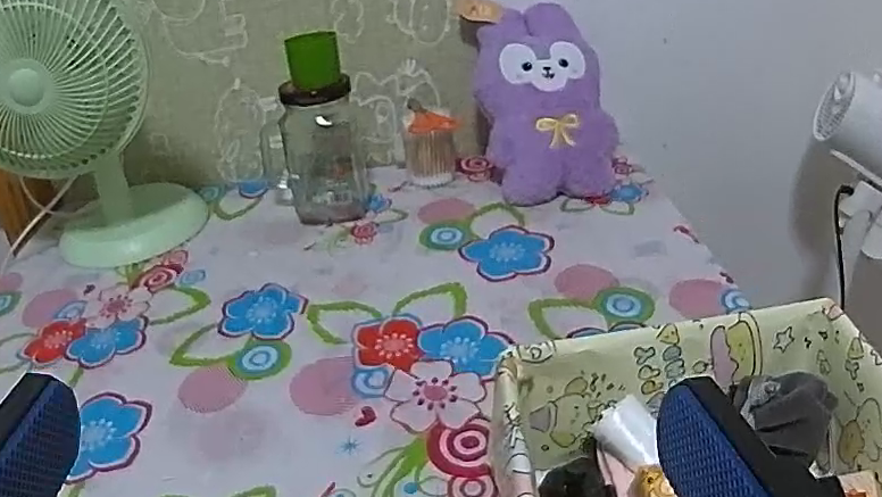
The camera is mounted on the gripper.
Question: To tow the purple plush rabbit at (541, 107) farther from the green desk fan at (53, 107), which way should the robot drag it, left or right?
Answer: right

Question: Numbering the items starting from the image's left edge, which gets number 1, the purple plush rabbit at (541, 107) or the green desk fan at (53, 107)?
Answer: the green desk fan

